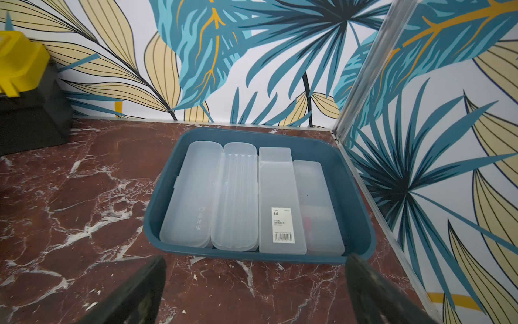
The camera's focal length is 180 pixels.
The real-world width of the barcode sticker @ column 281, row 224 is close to 3.3 centimetres.
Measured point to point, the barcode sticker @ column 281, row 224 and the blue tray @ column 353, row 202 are 14.7 centimetres apart.
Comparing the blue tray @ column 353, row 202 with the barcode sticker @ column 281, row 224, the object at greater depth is the blue tray.
